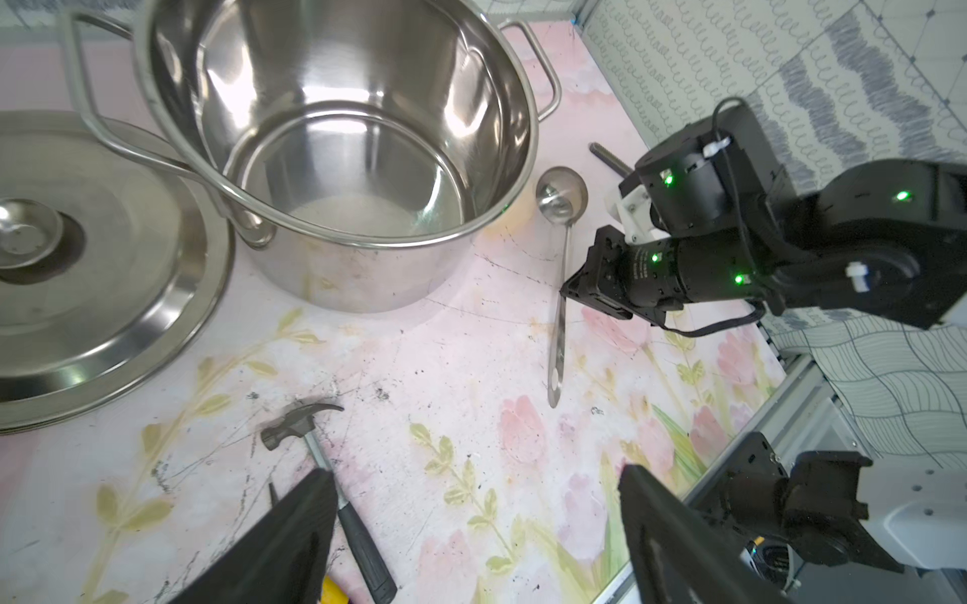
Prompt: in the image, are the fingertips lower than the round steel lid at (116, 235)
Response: Yes.

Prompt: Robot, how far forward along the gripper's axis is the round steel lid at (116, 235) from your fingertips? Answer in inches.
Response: 8.6 inches.

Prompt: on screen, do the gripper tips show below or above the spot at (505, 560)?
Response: Above.

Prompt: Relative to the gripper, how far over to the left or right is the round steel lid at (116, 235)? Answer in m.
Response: 0.309 meters left.

